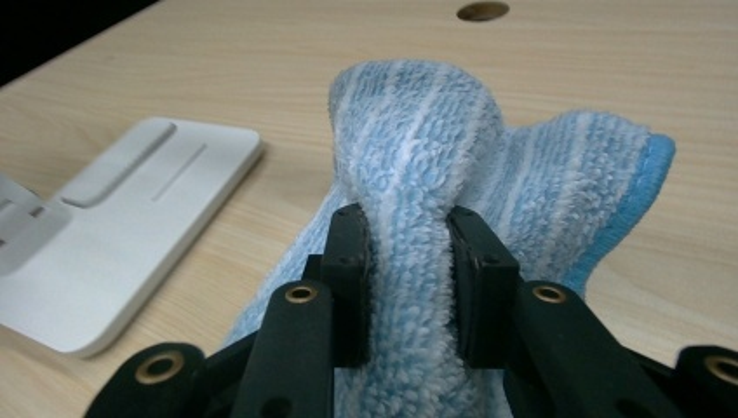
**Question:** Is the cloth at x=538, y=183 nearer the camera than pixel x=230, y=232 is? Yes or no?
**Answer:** yes

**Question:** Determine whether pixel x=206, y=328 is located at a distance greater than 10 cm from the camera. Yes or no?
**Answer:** yes

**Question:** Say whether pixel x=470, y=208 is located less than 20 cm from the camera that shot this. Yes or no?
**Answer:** yes

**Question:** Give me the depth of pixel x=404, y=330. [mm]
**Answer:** I'd estimate 81 mm.

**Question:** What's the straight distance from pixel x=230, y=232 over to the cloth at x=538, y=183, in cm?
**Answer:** 18.0 cm

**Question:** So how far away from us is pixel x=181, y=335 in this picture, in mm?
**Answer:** Looks like 185 mm.

